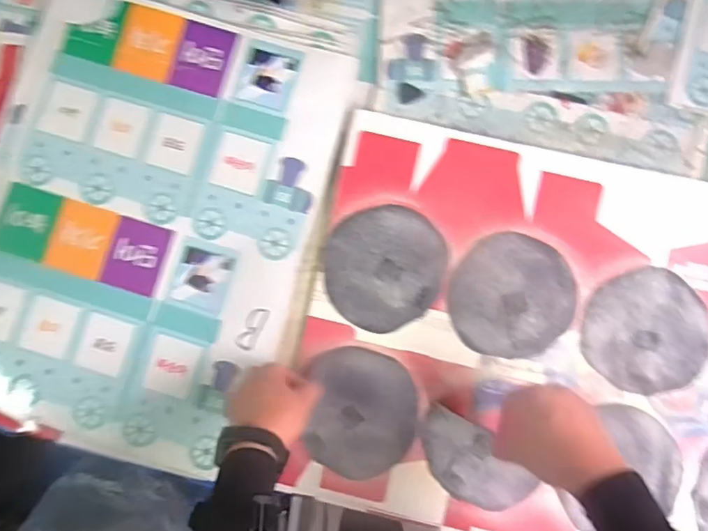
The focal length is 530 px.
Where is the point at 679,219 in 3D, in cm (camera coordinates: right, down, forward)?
(40.0, -5.7, 63.3)

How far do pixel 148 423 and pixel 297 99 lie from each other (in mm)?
434

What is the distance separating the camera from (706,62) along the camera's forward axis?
0.651m

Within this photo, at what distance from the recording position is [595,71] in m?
0.659

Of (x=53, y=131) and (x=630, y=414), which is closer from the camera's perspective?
(x=630, y=414)

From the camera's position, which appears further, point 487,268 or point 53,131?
point 53,131

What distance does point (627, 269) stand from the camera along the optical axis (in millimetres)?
623

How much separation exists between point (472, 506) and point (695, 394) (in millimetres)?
295

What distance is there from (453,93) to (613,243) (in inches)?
10.57

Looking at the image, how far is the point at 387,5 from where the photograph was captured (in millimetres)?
682

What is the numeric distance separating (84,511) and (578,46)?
0.854 meters

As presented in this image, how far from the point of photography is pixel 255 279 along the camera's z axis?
0.658 m

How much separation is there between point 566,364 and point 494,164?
0.254 meters

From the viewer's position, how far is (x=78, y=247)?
2.244ft

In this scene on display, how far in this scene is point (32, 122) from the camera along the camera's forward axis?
70.5cm

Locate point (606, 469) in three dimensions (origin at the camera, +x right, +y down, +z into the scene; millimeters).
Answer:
(214, 173, 440)

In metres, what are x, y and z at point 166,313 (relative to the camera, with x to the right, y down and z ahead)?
(-0.228, 0.059, 0.668)

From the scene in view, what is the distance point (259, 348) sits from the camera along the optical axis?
0.651 meters

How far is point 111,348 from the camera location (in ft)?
2.201

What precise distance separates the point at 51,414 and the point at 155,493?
0.554ft
